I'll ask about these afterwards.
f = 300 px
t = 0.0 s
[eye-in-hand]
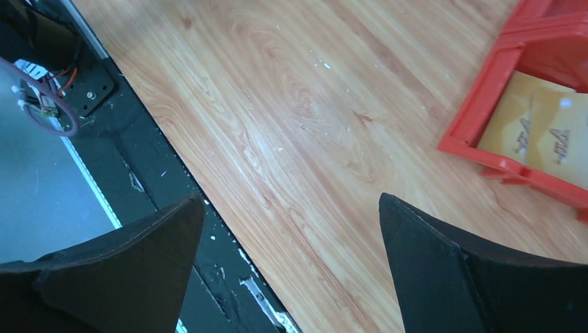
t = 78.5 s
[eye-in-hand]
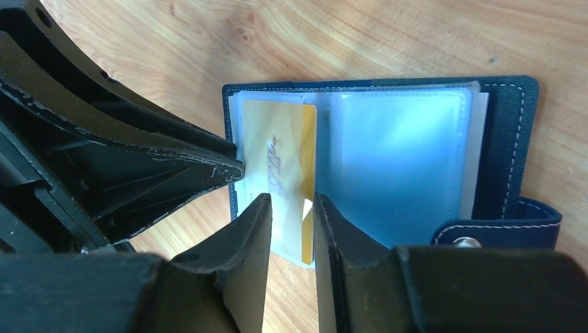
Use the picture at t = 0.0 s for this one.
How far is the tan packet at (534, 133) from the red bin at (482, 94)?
Straight line: 6.8 centimetres.
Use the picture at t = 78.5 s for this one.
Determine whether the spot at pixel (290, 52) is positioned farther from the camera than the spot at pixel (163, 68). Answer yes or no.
no
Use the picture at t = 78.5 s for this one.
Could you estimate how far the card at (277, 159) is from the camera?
About 15.9 centimetres.
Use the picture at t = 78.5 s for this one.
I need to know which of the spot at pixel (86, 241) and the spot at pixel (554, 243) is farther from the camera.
The spot at pixel (86, 241) is deeper.
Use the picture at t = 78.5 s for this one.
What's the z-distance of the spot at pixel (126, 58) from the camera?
Looks like 25.9 centimetres.
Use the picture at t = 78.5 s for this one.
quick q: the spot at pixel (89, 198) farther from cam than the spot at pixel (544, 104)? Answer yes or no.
yes
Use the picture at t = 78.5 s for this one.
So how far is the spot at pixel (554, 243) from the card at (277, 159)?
Roughly 11.7 centimetres in a straight line.
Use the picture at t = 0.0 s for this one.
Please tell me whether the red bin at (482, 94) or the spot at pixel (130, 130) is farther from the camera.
Probably the spot at pixel (130, 130).
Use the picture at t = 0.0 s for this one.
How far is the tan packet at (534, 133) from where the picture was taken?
Maybe 27.8 centimetres.
